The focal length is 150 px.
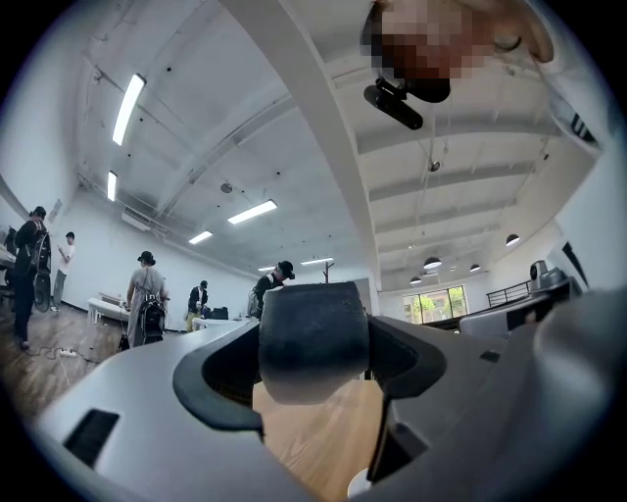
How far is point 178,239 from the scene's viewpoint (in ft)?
12.733

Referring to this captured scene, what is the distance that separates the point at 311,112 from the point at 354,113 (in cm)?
171.4

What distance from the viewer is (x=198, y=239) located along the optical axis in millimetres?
3486

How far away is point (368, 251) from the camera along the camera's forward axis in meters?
2.518

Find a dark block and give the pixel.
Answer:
(313, 338)

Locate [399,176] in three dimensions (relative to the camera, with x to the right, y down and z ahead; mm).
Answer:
(1938, -1588, 2817)

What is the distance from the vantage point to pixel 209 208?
11.466 feet

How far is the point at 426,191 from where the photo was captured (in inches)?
116.65

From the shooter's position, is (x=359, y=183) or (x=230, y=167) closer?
(x=359, y=183)

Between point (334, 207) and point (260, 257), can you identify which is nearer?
point (334, 207)

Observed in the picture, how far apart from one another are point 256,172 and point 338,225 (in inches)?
107.04

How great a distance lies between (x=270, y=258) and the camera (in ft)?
22.115

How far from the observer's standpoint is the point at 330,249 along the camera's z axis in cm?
594.5

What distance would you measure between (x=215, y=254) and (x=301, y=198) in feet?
13.191

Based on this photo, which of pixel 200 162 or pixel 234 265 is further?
pixel 234 265

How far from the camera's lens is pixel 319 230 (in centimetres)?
471.3

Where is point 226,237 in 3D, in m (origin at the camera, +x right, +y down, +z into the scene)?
(-3.084, -0.390, 4.942)

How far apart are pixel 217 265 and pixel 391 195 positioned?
6156 mm
